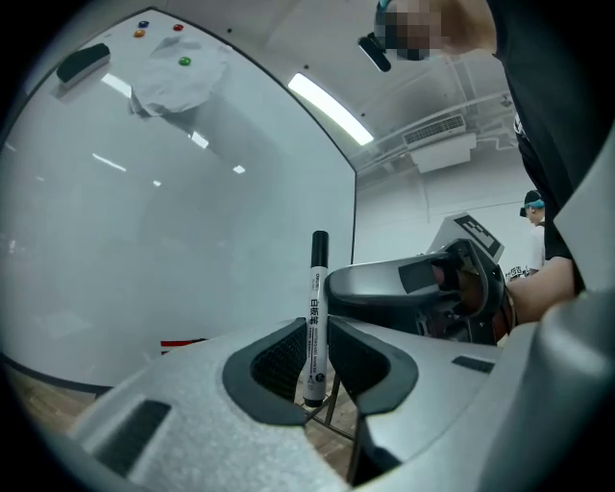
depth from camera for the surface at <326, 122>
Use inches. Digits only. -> 66.2
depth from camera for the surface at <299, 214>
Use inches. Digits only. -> 17.1
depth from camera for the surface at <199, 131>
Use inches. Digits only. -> 8.1
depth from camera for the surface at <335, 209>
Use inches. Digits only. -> 23.8
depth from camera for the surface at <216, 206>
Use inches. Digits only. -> 10.0
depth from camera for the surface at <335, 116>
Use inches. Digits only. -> 50.9
